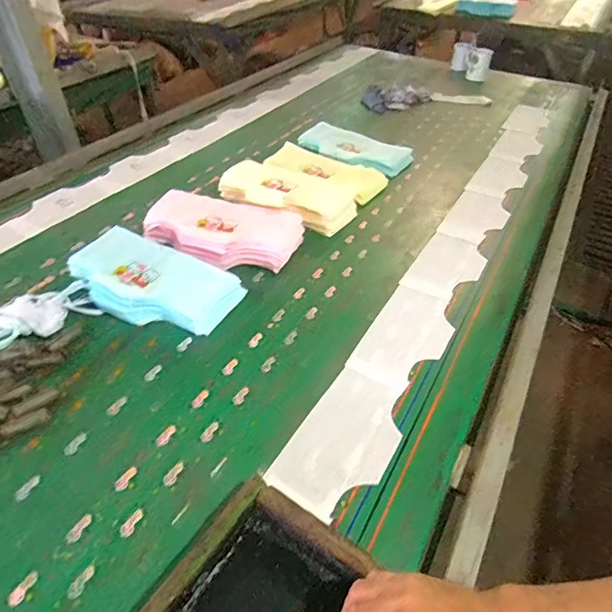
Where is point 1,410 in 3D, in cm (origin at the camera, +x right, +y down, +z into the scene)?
(-45.6, 15.6, 67.1)

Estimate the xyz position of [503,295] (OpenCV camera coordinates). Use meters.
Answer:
(0.405, -0.021, 0.920)

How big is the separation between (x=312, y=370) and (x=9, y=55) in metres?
1.677

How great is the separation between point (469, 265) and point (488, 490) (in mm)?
543

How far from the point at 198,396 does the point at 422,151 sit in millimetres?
1161

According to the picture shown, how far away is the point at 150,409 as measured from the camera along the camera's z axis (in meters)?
0.695

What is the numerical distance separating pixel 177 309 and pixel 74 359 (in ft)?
0.619

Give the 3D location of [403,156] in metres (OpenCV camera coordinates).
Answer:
(0.294, -0.454, 1.357)

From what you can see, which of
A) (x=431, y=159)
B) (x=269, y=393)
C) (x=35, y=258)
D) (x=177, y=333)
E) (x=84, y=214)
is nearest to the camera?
(x=269, y=393)

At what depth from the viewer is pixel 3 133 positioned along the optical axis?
1733 mm

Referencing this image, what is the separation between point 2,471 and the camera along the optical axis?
0.615m

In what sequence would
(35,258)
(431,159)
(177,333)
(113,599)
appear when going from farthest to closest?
1. (431,159)
2. (35,258)
3. (177,333)
4. (113,599)

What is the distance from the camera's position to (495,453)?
2.173 feet

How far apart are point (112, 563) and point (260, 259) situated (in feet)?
1.914

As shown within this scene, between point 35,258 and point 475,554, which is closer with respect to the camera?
point 475,554

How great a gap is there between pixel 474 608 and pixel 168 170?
1.263 metres

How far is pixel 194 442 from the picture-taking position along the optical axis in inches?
25.63

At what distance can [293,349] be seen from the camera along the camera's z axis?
0.796 meters

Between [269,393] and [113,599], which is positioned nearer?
[113,599]

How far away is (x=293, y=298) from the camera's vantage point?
894mm

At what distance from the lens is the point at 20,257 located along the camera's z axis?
989 mm

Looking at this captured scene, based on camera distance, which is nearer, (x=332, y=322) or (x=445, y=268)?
(x=332, y=322)

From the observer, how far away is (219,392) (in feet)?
2.358
